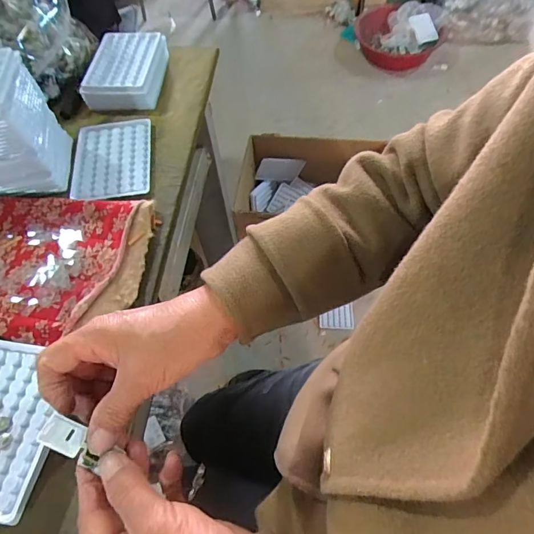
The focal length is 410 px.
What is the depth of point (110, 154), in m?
0.51
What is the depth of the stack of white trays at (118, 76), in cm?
57.8
